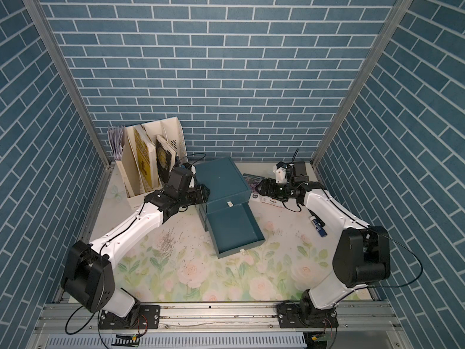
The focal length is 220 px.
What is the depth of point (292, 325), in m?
0.73
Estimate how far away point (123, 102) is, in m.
0.99
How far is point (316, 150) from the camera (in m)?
1.23
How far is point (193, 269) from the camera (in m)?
0.86
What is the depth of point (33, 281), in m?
0.72
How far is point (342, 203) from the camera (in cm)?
104.3
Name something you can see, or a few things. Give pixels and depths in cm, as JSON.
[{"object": "small blue white tube", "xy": [318, 227], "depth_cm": 96.4}, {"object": "dark sunflower cover book", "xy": [166, 153], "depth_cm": 100.3}, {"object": "yellow cover book", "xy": [148, 159], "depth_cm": 95.7}, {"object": "purple striped folder", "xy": [116, 133], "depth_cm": 92.5}, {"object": "aluminium mounting rail", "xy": [222, 318], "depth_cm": 76.8}]
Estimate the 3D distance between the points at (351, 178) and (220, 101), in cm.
68.4
